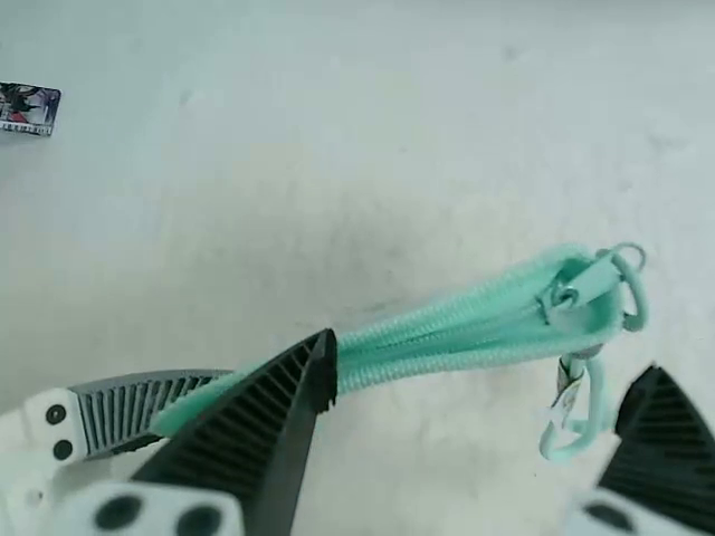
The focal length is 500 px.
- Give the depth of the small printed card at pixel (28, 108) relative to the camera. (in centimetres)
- 45.8 centimetres or so.
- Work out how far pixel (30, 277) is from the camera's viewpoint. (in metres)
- Somewhere near 0.396 metres.
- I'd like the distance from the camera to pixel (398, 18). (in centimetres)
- Roughly 41.1 centimetres from the viewpoint.
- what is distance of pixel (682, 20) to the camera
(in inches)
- Looks like 14.3 inches.
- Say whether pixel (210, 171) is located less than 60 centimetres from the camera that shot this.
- yes
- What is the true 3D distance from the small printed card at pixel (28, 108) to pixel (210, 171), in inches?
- Straight line: 8.1 inches.
